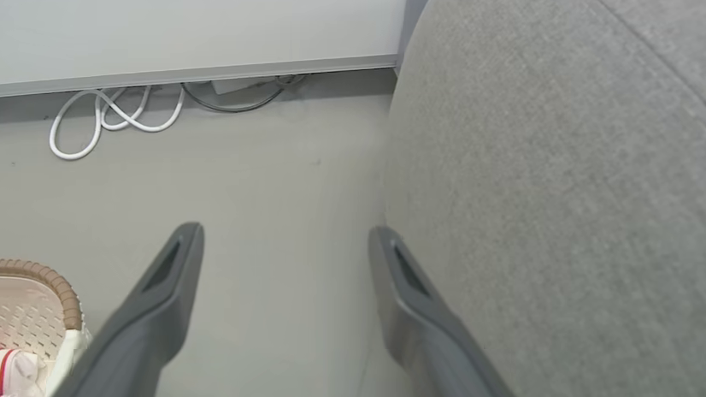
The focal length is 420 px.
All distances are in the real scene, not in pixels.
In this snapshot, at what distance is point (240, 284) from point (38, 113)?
0.468m

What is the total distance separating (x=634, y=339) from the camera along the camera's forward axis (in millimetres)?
116

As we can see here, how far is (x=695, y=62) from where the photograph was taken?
13.2 centimetres

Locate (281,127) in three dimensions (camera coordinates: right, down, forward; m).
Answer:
(-0.106, -0.104, 0.613)

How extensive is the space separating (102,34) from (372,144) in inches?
15.16

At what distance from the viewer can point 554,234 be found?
0.147 metres

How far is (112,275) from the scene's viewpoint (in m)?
0.431

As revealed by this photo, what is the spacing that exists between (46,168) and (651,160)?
0.646m

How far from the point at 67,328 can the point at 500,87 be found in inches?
10.99

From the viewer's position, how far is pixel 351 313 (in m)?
0.433

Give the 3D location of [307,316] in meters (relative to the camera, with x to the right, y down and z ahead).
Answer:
(-0.048, 0.122, 0.425)

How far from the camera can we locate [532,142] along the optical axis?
165 mm

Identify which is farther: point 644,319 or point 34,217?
point 34,217

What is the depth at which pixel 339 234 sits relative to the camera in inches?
19.55

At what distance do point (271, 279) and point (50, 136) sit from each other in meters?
0.418

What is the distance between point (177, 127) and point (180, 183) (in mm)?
115

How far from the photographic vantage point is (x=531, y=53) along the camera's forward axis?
18.0 cm

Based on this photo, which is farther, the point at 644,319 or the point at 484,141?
the point at 484,141

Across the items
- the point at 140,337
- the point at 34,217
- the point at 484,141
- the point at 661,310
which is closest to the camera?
the point at 140,337

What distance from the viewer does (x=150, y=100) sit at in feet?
2.060

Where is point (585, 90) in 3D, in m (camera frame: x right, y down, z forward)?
(0.077, -0.036, 0.153)

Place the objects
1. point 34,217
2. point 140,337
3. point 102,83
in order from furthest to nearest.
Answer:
point 102,83 > point 34,217 > point 140,337

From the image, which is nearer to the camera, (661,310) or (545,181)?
(661,310)
